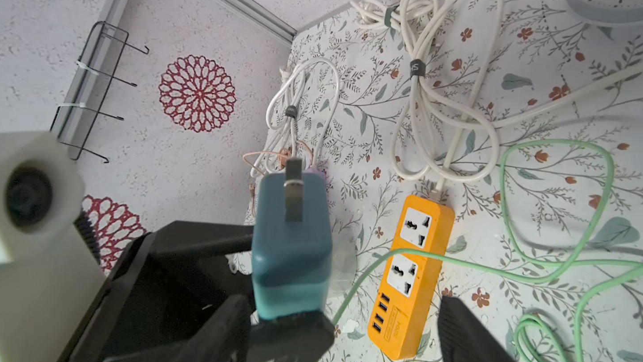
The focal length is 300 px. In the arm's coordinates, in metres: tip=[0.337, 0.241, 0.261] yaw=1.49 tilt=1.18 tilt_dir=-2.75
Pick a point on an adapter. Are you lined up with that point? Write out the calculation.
Adapter: pixel (405, 296)
Going straight down, the gripper lands at: (572, 320)
Offset right in the picture ≈ -0.141 m
Offset up in the picture ≈ 0.021 m
Picture right, in the arm's axes = (cos(yaw), sin(yaw)) = (cos(1.49), sin(1.49)) = (0.081, 0.997)
Picture up, in the arm's axes = (-sin(yaw), cos(yaw)) = (-0.997, 0.081)
Move = offset right * picture right + offset up * picture up = -0.141 * (0.081, 0.997) + 0.021 * (-0.997, 0.081) = (-0.032, -0.139) m
Target = tip + move = (0.337, 0.241) + (-0.032, -0.139) = (0.305, 0.102) m
Distance to move = sqrt((-0.032)^2 + (-0.139)^2) = 0.143 m
Lined up (within 0.02 m)? 0.143 >= 0.02, so no
